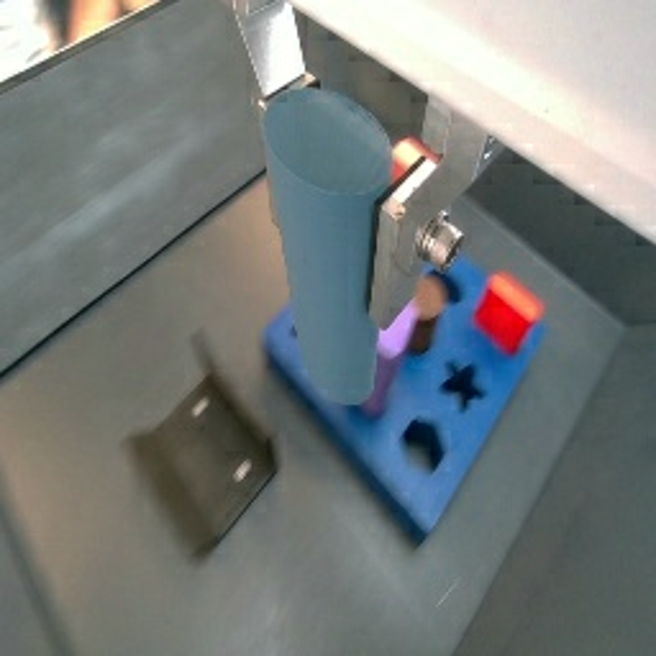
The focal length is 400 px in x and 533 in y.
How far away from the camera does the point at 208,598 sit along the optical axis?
37.7 cm

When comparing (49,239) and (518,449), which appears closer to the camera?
(518,449)

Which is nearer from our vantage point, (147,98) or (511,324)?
(511,324)

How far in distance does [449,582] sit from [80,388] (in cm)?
43.5

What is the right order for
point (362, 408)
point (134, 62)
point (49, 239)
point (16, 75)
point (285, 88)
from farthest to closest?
1. point (134, 62)
2. point (49, 239)
3. point (16, 75)
4. point (362, 408)
5. point (285, 88)

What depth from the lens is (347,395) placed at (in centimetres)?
18.0

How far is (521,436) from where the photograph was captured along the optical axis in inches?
17.55

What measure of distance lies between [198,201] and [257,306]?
158 mm

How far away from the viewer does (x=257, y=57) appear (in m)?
0.122

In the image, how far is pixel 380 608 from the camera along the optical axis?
37.5cm

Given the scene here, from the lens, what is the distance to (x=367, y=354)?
0.162 meters

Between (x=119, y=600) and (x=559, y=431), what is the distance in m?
0.479

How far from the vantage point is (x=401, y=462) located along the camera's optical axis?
0.382 metres

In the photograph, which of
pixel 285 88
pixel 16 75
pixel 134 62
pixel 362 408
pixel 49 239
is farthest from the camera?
pixel 134 62

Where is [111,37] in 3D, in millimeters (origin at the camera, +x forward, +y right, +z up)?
(505, -267, 279)

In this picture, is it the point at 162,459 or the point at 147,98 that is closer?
the point at 162,459

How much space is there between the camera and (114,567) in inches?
15.23

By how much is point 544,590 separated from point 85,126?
2.064 ft

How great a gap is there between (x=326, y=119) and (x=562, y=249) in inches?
20.36

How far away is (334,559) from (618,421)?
318mm

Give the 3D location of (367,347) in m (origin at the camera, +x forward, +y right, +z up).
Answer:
(0.159, 0.019, -0.006)

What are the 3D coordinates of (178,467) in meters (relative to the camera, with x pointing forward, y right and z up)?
(0.421, -0.151, -0.111)

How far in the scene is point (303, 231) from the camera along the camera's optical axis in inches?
4.79
